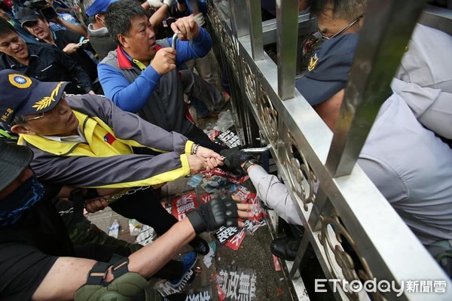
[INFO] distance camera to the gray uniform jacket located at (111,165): 107 centimetres
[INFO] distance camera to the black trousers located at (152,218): 136 centimetres
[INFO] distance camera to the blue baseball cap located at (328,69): 67 centimetres
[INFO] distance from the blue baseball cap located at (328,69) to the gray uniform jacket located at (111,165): 85 centimetres
